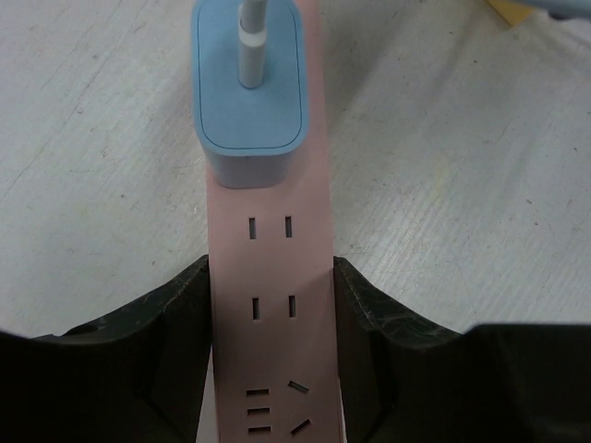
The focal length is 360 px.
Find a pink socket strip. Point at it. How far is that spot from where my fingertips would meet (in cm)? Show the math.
Where the fingertips would meet: pixel (275, 265), depth ≈ 14.9 cm
Pink socket strip: pixel (278, 396), depth ≈ 12.1 cm
Ahead = object depth - fingertip depth = 12.1 - 14.9 = -2.8 cm
Right of the fingertips ≈ 0.2 cm
Down from the fingertips ≈ 4.1 cm
Total distance = √(ahead² + right² + down²) = √((-2.8)² + 0.2² + 4.1²) = 5.0 cm
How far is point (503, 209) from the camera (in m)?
0.16
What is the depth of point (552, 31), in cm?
17.2
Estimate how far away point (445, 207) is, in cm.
16.2
